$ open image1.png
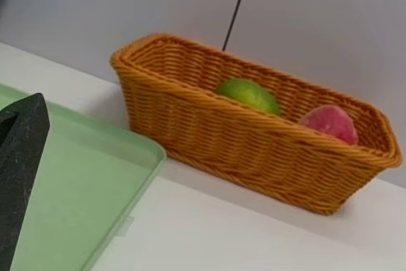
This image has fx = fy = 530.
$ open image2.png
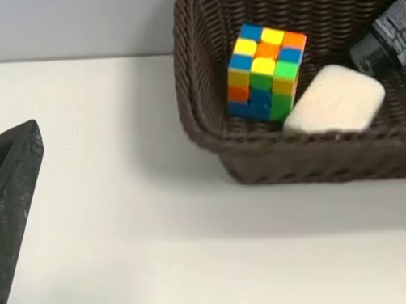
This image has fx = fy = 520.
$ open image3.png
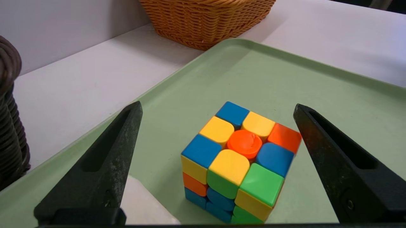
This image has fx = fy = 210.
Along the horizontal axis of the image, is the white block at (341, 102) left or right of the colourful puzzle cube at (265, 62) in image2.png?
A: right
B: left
A: right

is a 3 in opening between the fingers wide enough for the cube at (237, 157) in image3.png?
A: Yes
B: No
A: Yes

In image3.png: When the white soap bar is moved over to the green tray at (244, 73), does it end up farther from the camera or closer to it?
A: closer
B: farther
B: farther

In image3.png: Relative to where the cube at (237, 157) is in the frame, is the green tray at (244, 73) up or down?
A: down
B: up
B: up

